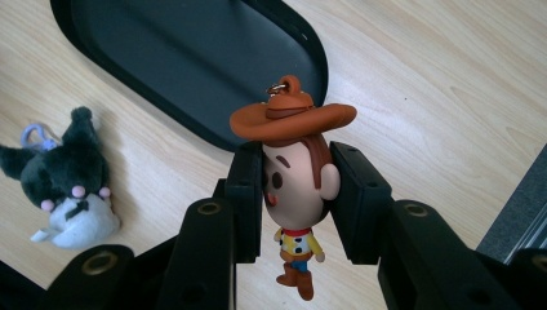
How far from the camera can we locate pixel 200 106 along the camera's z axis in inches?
11.70

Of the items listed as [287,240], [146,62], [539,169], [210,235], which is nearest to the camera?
[210,235]

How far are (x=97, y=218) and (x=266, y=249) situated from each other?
16.6 cm

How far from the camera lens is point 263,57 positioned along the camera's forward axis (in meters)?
0.298

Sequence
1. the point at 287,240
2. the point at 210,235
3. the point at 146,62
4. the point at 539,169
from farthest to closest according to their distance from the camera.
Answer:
the point at 539,169 → the point at 146,62 → the point at 287,240 → the point at 210,235

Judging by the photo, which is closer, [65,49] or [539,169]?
[65,49]

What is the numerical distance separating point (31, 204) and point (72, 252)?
0.221 ft

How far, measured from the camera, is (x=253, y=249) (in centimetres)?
8.1

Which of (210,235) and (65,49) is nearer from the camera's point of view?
(210,235)

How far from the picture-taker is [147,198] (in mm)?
298

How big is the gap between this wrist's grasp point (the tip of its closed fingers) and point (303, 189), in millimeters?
22

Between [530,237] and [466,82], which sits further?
[530,237]

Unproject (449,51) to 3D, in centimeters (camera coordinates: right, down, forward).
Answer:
(19.2, -11.3, 30.3)

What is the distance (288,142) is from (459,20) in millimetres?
323

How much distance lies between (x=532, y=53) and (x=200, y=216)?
402mm

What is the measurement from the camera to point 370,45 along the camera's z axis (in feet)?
0.991

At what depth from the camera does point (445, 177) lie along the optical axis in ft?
0.993

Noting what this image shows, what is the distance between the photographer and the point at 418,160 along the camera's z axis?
0.302 m

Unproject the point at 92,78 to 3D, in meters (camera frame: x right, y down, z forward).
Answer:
(-0.193, -0.082, 0.298)

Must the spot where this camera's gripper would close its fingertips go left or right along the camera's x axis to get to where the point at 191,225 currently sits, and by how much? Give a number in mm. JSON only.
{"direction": "left", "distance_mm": 28}

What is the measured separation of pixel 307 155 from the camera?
9.2 cm

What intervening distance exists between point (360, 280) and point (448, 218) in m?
0.117

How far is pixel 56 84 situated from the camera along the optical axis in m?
0.297

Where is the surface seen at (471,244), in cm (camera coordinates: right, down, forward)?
(21.7, 9.8, 30.4)

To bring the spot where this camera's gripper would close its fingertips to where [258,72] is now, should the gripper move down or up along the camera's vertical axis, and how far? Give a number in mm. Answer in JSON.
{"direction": "up", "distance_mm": 93}

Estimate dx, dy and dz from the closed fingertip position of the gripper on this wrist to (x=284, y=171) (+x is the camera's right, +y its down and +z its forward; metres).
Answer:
(-0.005, -0.001, -0.019)
